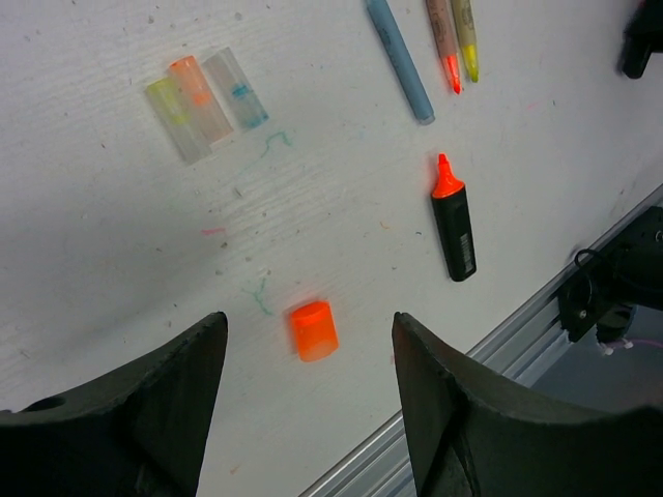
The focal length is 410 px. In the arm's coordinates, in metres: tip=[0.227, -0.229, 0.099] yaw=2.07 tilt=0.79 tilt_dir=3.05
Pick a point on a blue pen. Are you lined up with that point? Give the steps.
Blue pen: at (425, 113)
Spot straight below the gripper: (239, 264)
Offset right in the picture ≈ 0.126 m
Offset up in the picture ≈ 0.089 m
Picture right, in the arm's axes = (cos(yaw), sin(yaw)) = (cos(2.07), sin(2.07)) = (-0.479, 0.878)
Picture up, in the arm's axes = (-sin(yaw), cos(yaw)) = (-0.878, -0.479)
Move = offset right · picture right + offset up · picture up = 0.126 · (-0.479, 0.878) + 0.089 · (-0.878, -0.479) = (-0.138, 0.068) m
Target = tip + move = (0.227, -0.229) + (-0.138, 0.068) = (0.089, -0.161) m
Distance to move = √((-0.138)² + 0.068²) = 0.154 m
Lined up (within 0.02 m)? 0.154 ≥ 0.02, so no
